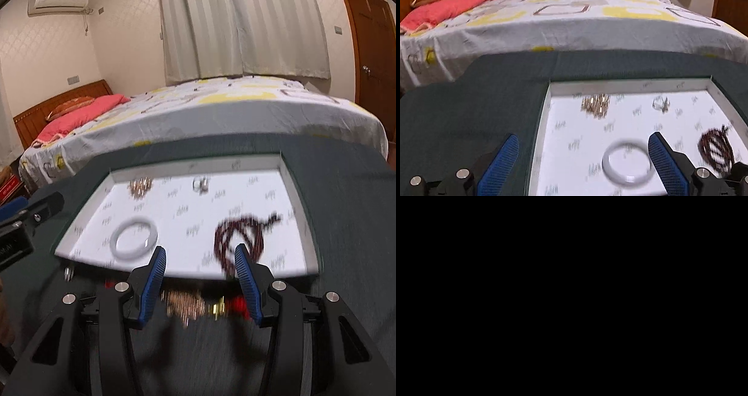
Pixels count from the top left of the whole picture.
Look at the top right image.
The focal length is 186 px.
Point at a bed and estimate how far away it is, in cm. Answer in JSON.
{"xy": [572, 24], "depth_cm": 55.5}
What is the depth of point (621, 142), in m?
0.240
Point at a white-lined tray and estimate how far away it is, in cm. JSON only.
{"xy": [541, 133], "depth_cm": 24.7}
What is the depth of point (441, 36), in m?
0.591
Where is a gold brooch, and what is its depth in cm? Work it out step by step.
Location: (596, 105)
Endpoints: (581, 100), (608, 107)
Size in pixels = √((608 - 581)² + (107 - 100)²) = 28 px
Physical size ≈ 4.6 cm
Distance from the camera = focal length × physical size / size in pixels = 186 × 4.6 / 28 = 30.6 cm
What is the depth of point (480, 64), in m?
0.501
